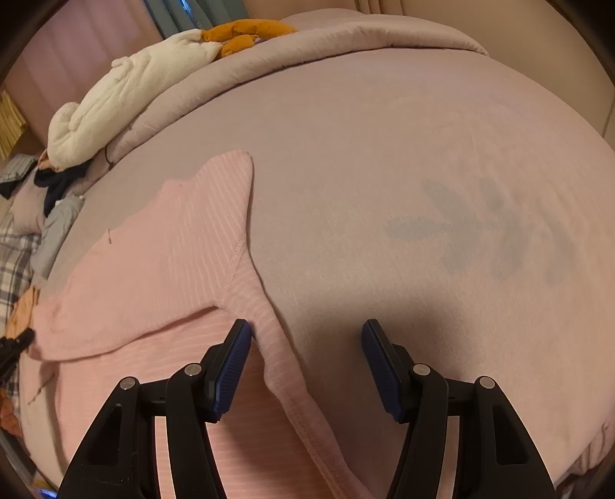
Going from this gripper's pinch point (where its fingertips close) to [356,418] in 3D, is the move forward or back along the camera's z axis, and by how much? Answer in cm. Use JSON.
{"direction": "back", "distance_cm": 2.9}

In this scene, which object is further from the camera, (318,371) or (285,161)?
(285,161)

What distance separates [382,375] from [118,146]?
2.263ft

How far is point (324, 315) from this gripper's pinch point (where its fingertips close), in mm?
13

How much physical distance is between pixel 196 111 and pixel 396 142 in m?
0.432

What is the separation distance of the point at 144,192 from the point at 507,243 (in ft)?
1.345

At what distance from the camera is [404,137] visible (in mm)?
185

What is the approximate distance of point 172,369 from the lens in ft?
0.434

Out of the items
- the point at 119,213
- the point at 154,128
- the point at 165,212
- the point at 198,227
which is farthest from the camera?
the point at 154,128

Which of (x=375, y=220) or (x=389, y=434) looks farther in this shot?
(x=375, y=220)

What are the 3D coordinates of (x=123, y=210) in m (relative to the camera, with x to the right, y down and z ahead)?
(-0.274, -0.083, 0.273)

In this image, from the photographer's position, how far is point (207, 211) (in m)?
0.199

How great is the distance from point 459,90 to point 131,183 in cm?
54.4

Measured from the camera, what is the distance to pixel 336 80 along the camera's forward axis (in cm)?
28.8

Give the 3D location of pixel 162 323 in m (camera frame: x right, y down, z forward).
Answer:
(-0.109, 0.044, 0.152)

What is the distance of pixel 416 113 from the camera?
202 millimetres

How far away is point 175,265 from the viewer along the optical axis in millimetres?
178

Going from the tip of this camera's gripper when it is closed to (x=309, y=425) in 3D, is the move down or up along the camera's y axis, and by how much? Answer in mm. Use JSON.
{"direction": "down", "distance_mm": 41}

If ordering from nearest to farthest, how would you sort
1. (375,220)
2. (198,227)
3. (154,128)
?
1. (375,220)
2. (198,227)
3. (154,128)

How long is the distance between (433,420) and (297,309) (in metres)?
0.097

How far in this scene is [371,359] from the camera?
0.096 meters

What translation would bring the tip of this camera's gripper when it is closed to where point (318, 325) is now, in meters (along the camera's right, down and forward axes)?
(0.006, -0.003, -0.001)

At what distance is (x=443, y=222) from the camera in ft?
0.449

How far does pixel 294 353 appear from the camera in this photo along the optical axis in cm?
12.4

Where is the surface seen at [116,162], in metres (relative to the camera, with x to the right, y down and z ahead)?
(-0.502, -0.271, 0.433)

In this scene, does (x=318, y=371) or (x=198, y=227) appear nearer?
(x=318, y=371)

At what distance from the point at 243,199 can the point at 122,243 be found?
0.173 metres
